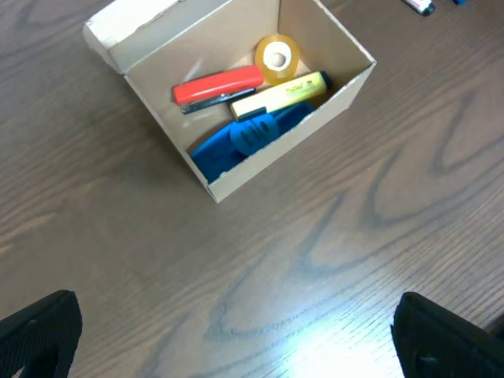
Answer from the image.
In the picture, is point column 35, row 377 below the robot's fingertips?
Yes.

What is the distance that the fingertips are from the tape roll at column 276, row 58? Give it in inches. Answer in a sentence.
The tape roll at column 276, row 58 sits 14.3 in from the gripper's fingertips.

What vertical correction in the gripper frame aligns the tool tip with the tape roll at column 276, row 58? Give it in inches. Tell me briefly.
It's 1.4 in up.

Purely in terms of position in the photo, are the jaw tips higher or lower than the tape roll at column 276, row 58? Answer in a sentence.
The jaw tips are lower in the photo.

